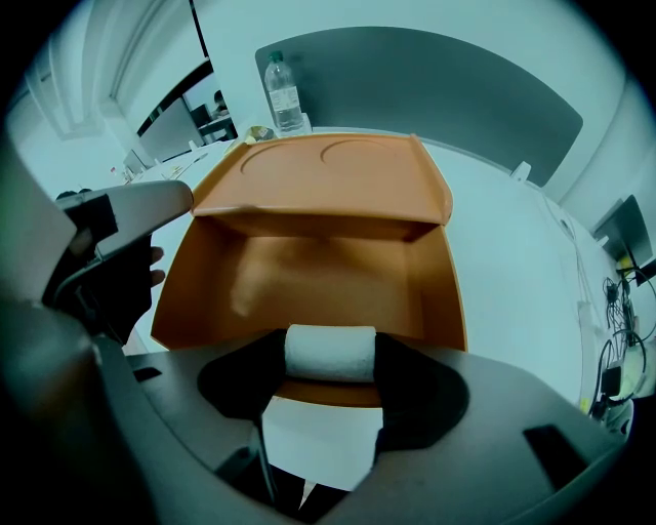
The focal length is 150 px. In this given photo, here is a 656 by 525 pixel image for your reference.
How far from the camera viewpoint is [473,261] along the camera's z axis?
15.3 cm

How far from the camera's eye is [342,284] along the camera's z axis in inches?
5.97

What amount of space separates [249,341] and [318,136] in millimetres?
241

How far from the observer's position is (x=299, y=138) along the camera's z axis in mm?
187

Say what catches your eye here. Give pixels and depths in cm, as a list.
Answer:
- white roll [328,352]: 8.6 cm

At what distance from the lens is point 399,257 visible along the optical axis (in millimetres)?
159

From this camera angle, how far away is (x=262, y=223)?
15.7 centimetres

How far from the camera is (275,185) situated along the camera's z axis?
0.139 meters

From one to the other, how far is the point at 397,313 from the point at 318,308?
0.243 feet

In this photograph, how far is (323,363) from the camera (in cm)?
8.3

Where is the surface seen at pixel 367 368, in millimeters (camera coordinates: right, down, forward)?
(23, 67, 81)

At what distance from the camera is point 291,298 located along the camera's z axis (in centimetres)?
15.0

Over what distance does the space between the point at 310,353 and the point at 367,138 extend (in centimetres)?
23.7

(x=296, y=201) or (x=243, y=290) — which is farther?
(x=243, y=290)

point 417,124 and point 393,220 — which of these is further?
point 417,124

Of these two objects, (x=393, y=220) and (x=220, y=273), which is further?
(x=220, y=273)

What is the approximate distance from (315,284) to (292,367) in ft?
0.268

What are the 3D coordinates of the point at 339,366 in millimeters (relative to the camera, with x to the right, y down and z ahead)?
(6, 65, 82)
